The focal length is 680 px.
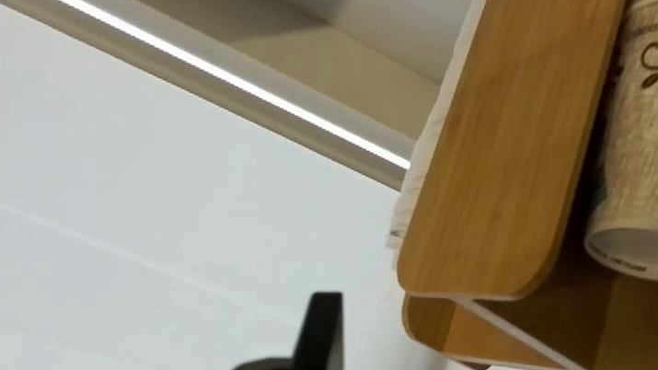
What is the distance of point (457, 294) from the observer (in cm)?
28.7

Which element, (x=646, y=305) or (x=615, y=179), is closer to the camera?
(x=615, y=179)

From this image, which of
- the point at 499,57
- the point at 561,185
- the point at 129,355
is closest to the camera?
the point at 561,185

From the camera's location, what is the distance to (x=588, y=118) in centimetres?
27.9

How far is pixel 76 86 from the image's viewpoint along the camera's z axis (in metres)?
0.965

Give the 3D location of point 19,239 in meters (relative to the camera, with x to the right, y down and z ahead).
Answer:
(-0.397, 0.073, 0.914)

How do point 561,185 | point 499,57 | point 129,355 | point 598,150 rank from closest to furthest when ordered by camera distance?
point 561,185
point 598,150
point 499,57
point 129,355

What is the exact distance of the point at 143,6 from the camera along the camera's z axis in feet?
3.050

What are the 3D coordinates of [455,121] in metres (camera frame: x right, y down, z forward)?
(0.066, -0.033, 0.349)

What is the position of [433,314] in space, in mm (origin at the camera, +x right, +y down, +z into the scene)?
(66, 81, 414)

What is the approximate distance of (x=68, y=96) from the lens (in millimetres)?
960

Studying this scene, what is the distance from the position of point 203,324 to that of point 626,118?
0.750 m

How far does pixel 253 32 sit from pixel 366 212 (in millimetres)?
301

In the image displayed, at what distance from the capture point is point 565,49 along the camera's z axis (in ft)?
1.018

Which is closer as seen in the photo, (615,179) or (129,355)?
(615,179)

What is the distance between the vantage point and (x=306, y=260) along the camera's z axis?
3.242 ft

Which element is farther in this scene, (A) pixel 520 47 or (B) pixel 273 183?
(B) pixel 273 183

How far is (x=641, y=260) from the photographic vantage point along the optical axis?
0.308 m

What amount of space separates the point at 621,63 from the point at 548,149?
6.3cm

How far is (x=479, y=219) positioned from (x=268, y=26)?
72.5cm

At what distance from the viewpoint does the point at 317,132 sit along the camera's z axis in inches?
39.97

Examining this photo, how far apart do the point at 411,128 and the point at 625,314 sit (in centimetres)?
67.7

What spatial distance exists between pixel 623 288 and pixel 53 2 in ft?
2.855
